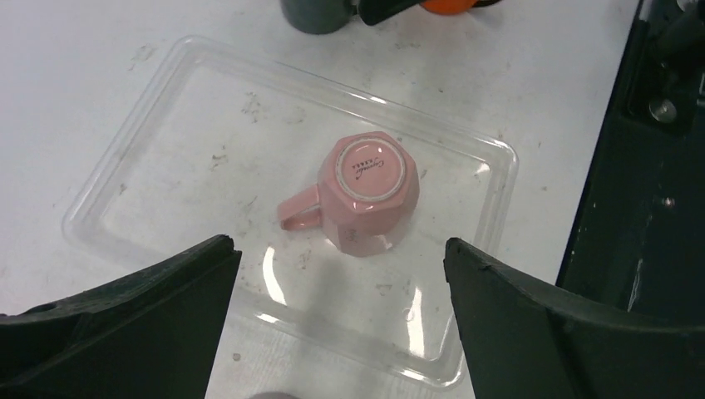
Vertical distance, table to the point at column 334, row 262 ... 0.0 inches
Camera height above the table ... 13.3 inches
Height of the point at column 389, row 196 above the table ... 4.4 inches
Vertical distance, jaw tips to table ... 7.5 inches
